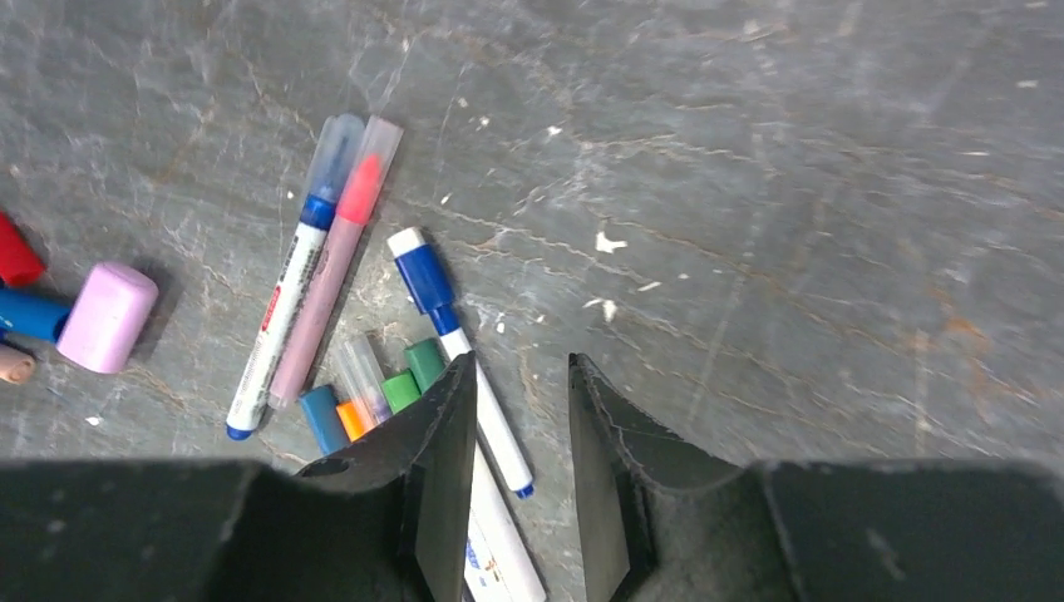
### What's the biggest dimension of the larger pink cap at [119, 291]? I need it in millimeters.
~42 mm

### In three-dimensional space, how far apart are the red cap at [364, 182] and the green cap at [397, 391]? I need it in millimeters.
~79 mm

